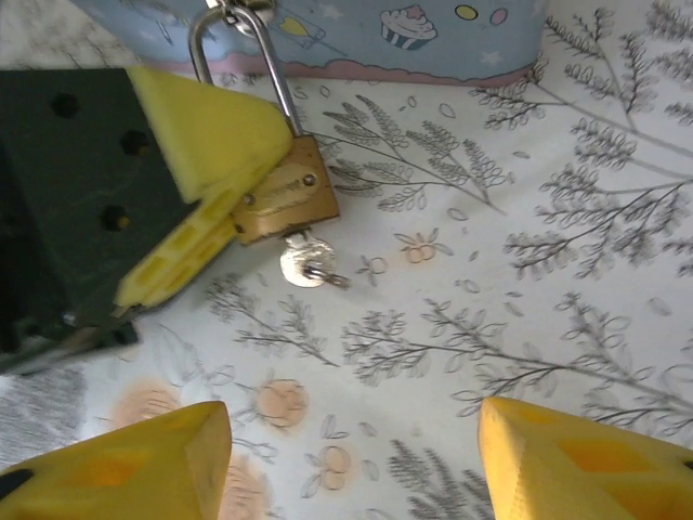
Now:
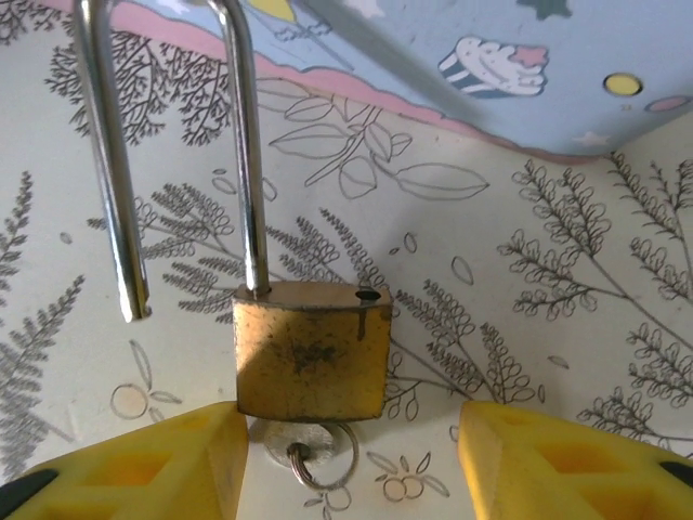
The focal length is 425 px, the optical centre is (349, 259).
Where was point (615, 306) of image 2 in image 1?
[559, 111]
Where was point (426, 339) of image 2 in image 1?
[427, 157]
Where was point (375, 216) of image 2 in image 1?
[389, 91]
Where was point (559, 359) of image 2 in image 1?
[521, 153]
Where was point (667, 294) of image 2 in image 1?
[598, 95]
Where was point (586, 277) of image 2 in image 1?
[534, 97]
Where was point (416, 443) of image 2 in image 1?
[426, 223]
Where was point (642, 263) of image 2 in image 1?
[575, 80]
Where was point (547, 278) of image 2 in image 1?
[506, 104]
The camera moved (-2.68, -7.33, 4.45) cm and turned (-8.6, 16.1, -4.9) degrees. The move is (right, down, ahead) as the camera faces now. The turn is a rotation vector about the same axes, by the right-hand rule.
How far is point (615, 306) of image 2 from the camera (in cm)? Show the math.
Same point in image 1: (559, 111)
Lens distortion: small
Corrected for the turn = (559, 111) rotated by (8.6, -16.1, 4.9) degrees = (447, 67)
Parallax in y = 67 - 306 = -239 px
Pixels from centre = 67 - 259 = -192 px
Depth = (focal length × move down - pixels from centre × move ahead) / parallax = (425 × (-7.33) - (-192) × 4.45) / (-239) = (-3115.25 - (-854.4)) / (-239) = -2260.85 / (-239) = 9.5 cm
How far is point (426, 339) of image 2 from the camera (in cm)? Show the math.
Same point in image 1: (427, 157)
Lens distortion: small
Corrected for the turn = (427, 157) rotated by (8.6, -16.1, 4.9) degrees = (319, 91)
Parallax in y = 91 - 339 = -248 px
Pixels from centre = 91 - 259 = -168 px
Depth = (focal length × move down - pixels from centre × move ahead) / parallax = (425 × (-7.33) - (-168) × 4.45) / (-248) = (-3115.25 - (-747.6)) / (-248) = -2367.65 / (-248) = 9.5 cm
